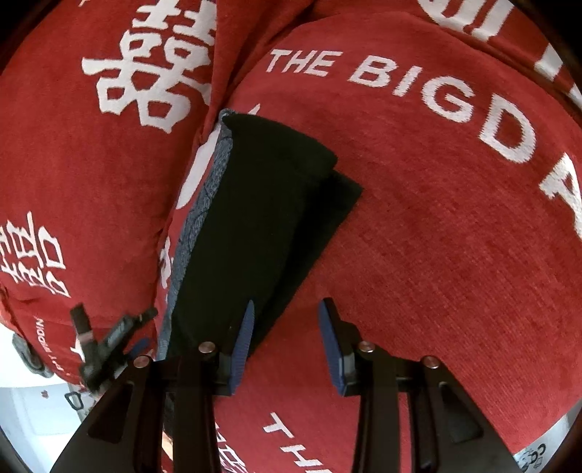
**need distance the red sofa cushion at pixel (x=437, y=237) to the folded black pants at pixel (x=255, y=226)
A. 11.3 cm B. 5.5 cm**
A. 11.3 cm

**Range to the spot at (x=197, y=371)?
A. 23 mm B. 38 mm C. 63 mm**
C. 63 mm

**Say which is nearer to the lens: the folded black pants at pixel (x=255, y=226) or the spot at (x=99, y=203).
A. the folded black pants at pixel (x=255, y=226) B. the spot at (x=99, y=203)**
A. the folded black pants at pixel (x=255, y=226)

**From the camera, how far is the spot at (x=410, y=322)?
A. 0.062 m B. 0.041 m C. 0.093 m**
C. 0.093 m

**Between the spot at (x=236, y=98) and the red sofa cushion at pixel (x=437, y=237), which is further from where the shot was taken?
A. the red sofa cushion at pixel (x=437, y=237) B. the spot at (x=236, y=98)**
B. the spot at (x=236, y=98)

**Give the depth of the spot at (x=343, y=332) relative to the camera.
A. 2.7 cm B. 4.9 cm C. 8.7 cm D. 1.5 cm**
C. 8.7 cm

